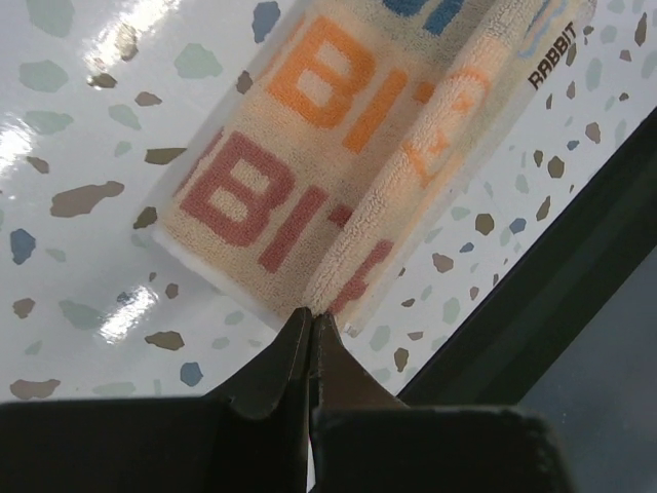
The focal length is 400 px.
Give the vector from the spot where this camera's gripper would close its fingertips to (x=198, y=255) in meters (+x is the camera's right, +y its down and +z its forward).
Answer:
(-0.052, -0.022, 0.028)

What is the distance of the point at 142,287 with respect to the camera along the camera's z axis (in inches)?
7.80

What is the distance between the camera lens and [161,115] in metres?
0.18

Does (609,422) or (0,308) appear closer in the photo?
(0,308)

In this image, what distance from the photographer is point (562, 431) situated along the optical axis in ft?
1.29

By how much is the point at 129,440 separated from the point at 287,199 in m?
0.15

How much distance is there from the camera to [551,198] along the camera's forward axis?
0.968ft

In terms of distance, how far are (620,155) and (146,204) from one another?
1.113 feet

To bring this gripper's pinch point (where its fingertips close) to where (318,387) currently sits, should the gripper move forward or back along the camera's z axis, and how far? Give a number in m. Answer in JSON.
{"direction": "back", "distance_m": 0.071}

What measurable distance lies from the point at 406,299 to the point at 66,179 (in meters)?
0.20

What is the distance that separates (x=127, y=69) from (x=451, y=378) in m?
0.28

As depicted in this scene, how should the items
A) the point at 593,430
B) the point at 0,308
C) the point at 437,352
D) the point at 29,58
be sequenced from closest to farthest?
1. the point at 29,58
2. the point at 0,308
3. the point at 437,352
4. the point at 593,430

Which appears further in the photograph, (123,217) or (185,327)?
(185,327)

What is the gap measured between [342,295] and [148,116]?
120mm

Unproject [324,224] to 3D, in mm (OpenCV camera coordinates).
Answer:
(-5, -11, 179)

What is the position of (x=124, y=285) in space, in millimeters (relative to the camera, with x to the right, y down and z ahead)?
(-103, 17, 195)

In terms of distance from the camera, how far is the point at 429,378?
11.75 inches

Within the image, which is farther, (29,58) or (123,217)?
(123,217)

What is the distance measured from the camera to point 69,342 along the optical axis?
0.19m

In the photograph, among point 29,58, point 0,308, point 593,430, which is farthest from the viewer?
point 593,430

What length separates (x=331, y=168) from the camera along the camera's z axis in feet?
0.60

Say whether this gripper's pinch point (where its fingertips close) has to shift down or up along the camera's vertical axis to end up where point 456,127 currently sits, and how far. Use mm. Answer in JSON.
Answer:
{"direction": "up", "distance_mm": 68}

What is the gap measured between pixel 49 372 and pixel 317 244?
0.15 metres

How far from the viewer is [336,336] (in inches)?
4.37

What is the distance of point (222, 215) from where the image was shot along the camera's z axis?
0.582 feet

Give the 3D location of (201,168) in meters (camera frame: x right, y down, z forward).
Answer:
(-0.060, -0.036, 0.179)

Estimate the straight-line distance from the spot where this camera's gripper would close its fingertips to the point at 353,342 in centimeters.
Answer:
12.2
